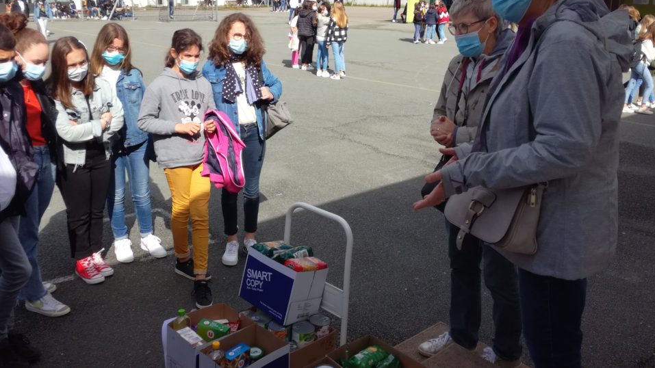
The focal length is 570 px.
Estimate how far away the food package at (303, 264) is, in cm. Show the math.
Opposite edges: (285, 265), (326, 262)
Actual span ≈ 21.2 cm
Span in pixels = sqrt((326 - 285)^2 + (265 - 262)^2) = 41 px
Depth = focal length * actual span / span in pixels = 570 * 21.2 / 41 = 294.7 cm
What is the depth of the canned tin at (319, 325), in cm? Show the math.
Opposite edges: (317, 313), (326, 335)
Actual span ≈ 12.2 cm
Span in pixels = sqrt((326 - 317)^2 + (335 - 313)^2) = 24 px
Depth = focal length * actual span / span in pixels = 570 * 12.2 / 24 = 289.8 cm
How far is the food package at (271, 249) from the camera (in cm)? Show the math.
Opposite edges: (252, 248), (291, 245)
Actual span ≈ 21.5 cm
Span in pixels = sqrt((291 - 252)^2 + (248 - 245)^2) = 39 px
Depth = focal length * actual span / span in pixels = 570 * 21.5 / 39 = 314.2 cm
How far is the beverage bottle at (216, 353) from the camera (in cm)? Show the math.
Opposite edges: (212, 341), (219, 366)
Actual span ≈ 11.5 cm
Span in pixels = sqrt((219 - 212)^2 + (366 - 341)^2) = 26 px
Depth = focal length * actual span / span in pixels = 570 * 11.5 / 26 = 252.1 cm
